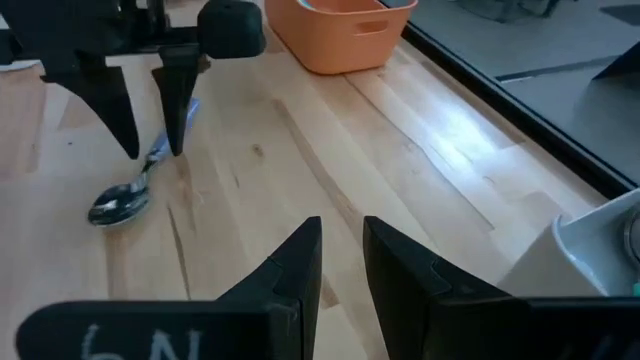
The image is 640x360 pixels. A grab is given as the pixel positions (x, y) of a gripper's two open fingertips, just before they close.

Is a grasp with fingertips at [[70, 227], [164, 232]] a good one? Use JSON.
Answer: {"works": false, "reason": "slips"}

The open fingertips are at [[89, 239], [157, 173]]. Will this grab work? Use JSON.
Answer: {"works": false, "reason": "slips"}

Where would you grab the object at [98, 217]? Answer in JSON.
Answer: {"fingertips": [[90, 197], [159, 206]]}

